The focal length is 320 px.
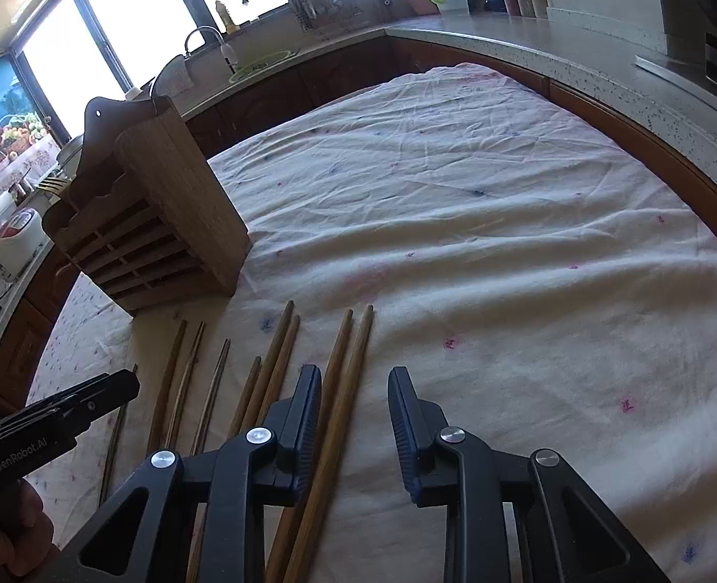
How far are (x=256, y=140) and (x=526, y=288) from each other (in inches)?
17.12

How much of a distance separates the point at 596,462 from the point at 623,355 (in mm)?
51

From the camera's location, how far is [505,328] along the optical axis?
140mm

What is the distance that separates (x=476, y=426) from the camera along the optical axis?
0.117m

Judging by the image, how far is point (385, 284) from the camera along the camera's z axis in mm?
180

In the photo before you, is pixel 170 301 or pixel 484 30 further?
pixel 484 30

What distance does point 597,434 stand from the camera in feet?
0.306

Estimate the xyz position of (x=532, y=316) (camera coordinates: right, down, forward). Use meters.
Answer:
(0.083, 0.012, 0.138)

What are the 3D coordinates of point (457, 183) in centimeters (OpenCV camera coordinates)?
(7.2, -7.9, 21.8)

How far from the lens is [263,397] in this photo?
15.7 centimetres

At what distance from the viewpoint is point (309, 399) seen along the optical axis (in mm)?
95

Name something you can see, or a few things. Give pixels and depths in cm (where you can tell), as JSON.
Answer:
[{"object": "floral white tablecloth", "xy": [501, 226], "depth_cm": 17.8}, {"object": "kitchen counter", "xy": [527, 33]}, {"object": "rice cooker", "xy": [14, 242]}]

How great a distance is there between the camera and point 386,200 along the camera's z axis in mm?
230

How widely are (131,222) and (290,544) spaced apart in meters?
0.206

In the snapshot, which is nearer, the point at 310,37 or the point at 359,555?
the point at 359,555

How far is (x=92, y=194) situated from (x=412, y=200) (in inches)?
9.30

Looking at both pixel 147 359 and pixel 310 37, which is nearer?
pixel 147 359

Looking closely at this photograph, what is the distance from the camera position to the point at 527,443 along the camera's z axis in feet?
0.341
